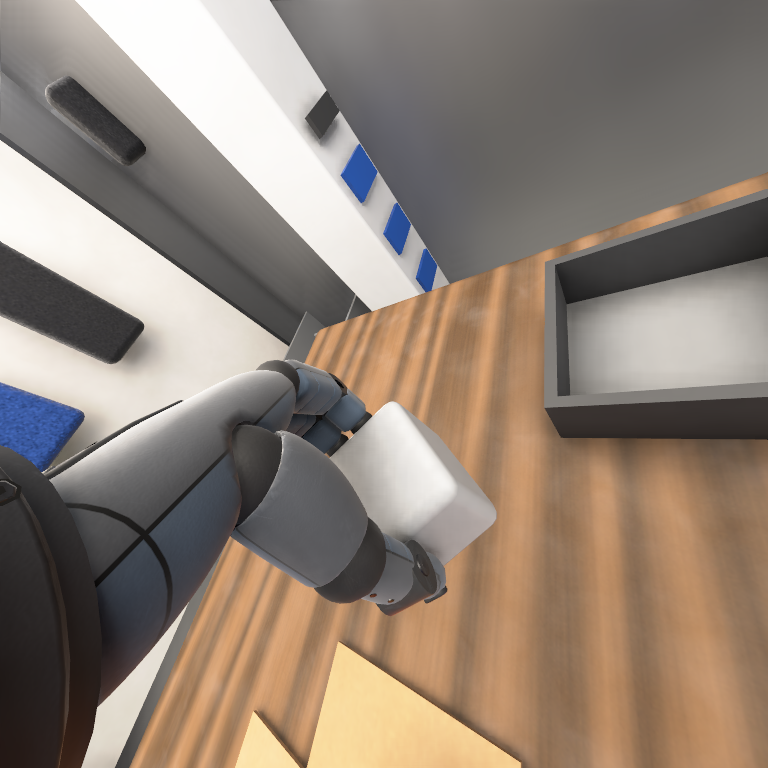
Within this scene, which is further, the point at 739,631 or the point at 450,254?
the point at 450,254

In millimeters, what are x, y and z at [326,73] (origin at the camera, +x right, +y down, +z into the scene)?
(-167, -901, 854)

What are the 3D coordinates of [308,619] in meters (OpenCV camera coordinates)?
(-0.075, 0.233, 0.292)

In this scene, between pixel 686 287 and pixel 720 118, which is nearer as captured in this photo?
pixel 686 287

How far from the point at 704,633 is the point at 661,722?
0.158 ft

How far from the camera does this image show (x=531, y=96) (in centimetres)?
79.2

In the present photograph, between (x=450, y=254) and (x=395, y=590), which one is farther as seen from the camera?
(x=450, y=254)

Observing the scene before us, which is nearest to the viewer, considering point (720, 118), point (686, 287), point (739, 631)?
point (739, 631)

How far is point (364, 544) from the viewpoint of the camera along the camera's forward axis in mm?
79

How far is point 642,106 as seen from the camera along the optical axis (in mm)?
759

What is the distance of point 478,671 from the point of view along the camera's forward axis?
196 millimetres

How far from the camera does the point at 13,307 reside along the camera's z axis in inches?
35.38

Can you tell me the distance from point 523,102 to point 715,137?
50.7 cm

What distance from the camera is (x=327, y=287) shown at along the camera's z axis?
64.81 inches

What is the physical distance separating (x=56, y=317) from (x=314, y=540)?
1409 mm

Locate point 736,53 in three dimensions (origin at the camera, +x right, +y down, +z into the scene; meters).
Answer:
(0.784, -0.736, 0.655)

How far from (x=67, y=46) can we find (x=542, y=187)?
1608mm

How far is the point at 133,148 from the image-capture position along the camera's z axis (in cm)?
114.4

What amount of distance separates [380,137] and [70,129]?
130.2 cm

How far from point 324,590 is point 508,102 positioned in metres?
1.168

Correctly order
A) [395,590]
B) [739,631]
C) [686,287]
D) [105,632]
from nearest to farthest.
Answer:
1. [105,632]
2. [395,590]
3. [739,631]
4. [686,287]

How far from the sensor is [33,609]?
0.097ft

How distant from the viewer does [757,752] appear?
0.128m
